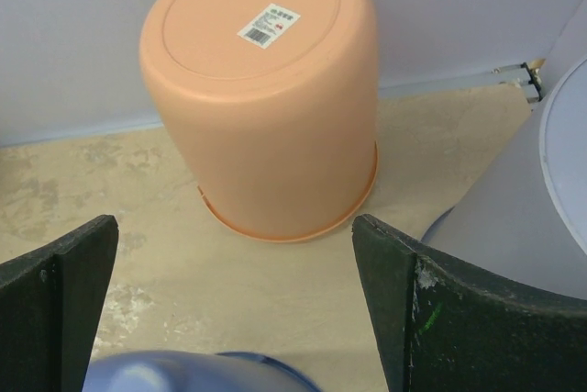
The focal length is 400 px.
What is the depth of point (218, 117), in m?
0.299
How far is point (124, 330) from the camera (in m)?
0.476
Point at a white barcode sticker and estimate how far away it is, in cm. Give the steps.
Position in the image: (275, 19)
Endpoints: (250, 42), (287, 9)
Apparent span = sqrt((287 - 250)^2 + (42 - 9)^2) = 50 px
Actual span ≈ 4.1 cm
Distance = focal length * actual span / apparent span = 400 * 4.1 / 50 = 32.8 cm
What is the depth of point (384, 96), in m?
0.552
